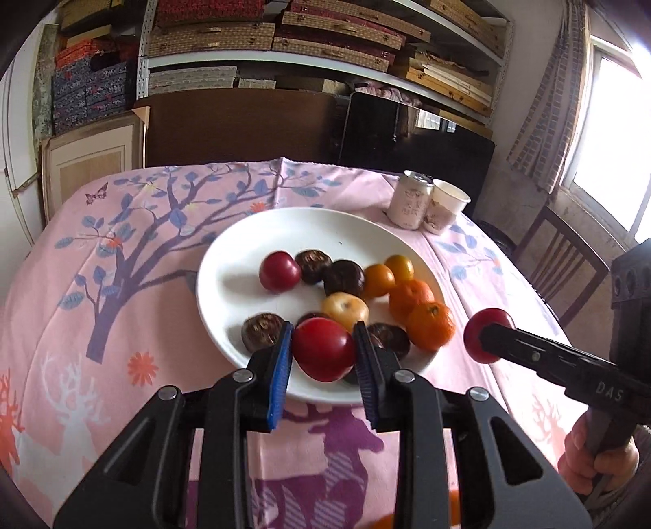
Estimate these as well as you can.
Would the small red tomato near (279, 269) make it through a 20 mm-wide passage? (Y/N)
N.
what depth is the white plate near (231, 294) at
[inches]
I'd say 9.1 in.
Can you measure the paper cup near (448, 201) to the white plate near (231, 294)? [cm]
Just about 35.6 cm.
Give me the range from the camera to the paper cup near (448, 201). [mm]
It's about 369 mm away.
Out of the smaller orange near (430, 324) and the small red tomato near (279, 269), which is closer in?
That's the smaller orange.
